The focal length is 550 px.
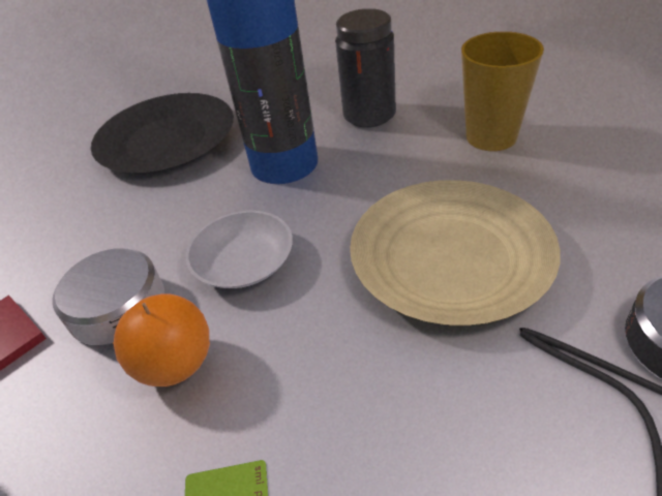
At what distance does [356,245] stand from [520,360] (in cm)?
16.2

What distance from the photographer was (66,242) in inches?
21.59

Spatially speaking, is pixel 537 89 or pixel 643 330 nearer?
pixel 643 330

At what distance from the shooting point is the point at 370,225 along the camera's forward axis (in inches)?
19.40

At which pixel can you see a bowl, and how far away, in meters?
(239, 249), 0.508 meters

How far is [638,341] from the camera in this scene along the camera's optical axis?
377 millimetres

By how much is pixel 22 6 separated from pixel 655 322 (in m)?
1.21

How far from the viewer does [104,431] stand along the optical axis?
0.39 m

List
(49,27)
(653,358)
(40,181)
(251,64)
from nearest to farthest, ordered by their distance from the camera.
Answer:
(653,358)
(251,64)
(40,181)
(49,27)

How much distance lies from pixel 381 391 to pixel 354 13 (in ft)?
1.33

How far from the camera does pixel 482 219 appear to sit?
0.50 m

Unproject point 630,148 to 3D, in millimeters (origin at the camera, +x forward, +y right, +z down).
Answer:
(559, 307, -102)

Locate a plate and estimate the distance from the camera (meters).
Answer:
(455, 252), 0.476 meters

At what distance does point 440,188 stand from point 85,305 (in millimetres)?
327

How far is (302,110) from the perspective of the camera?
536 mm

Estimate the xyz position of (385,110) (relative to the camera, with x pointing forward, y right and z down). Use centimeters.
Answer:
(62.1, 6.2, -15.7)

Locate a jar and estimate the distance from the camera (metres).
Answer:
[366,66], 0.578 metres

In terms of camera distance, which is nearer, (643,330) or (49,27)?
(643,330)

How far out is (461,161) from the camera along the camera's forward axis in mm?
573

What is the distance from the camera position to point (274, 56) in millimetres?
483
